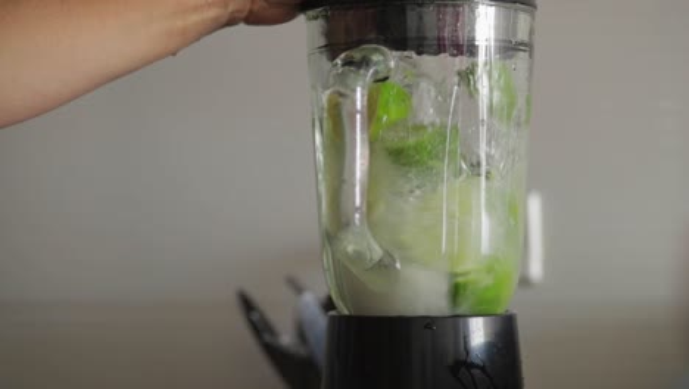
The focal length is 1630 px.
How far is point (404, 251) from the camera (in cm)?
94.6
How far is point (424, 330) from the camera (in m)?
0.926
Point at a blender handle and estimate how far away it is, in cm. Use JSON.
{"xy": [357, 123], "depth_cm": 95.6}
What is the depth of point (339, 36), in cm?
97.2
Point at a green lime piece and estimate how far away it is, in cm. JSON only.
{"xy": [485, 288], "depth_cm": 95.7}
